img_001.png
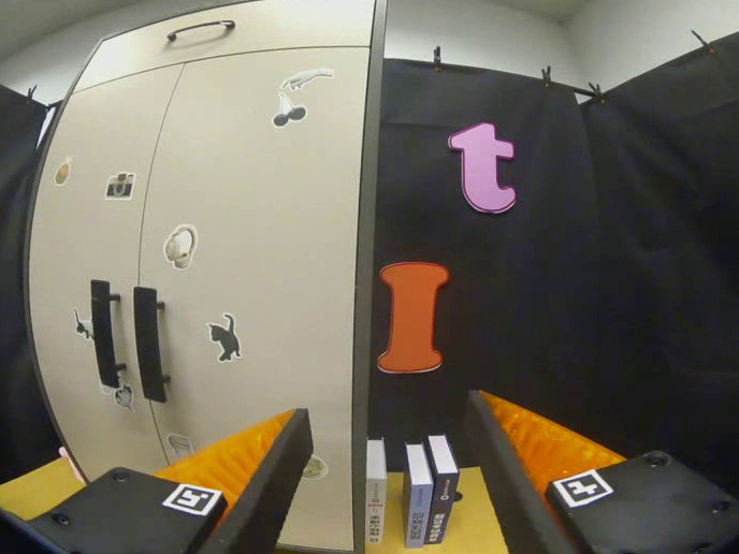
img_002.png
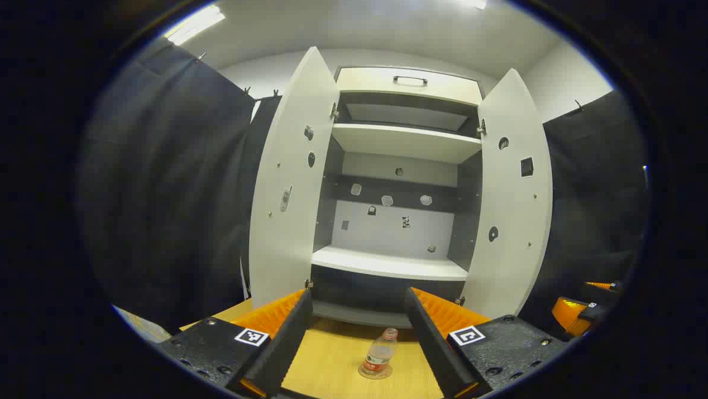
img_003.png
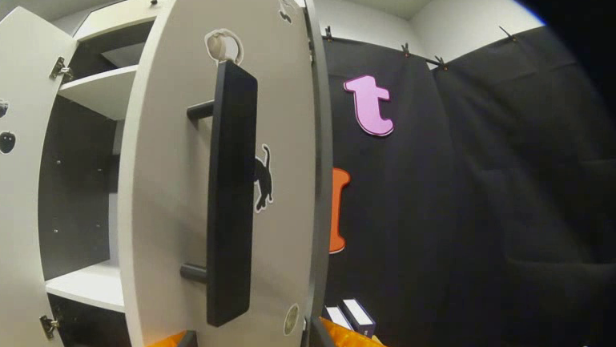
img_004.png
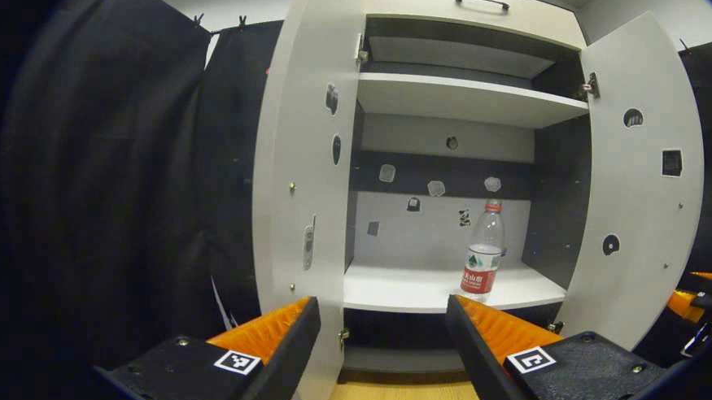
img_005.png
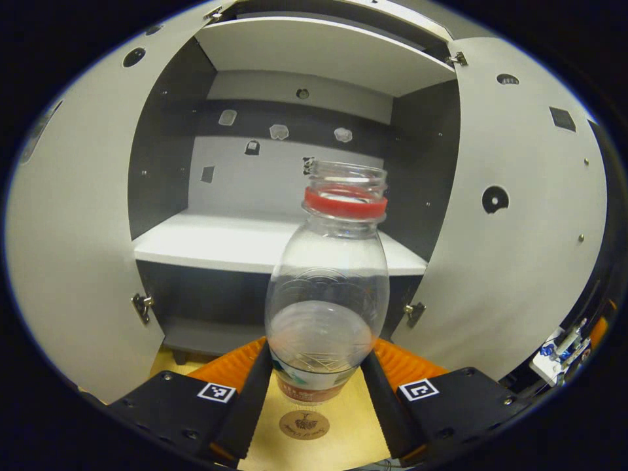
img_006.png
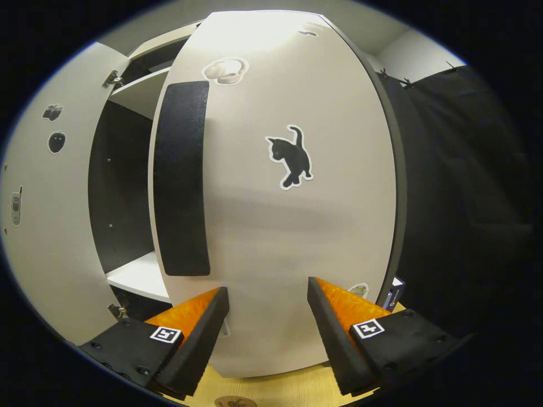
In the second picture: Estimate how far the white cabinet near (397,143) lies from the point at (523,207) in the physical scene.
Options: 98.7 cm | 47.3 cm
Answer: 47.3 cm
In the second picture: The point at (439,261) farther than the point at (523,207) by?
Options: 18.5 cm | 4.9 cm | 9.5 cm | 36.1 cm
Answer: 36.1 cm
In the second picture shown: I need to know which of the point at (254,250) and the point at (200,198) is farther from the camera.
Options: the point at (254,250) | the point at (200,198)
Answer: the point at (200,198)
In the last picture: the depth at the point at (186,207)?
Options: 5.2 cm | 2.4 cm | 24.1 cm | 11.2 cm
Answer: 11.2 cm
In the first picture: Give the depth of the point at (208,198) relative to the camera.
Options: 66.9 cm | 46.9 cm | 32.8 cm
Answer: 32.8 cm
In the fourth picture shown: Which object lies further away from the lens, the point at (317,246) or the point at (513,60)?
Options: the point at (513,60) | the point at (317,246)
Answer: the point at (513,60)
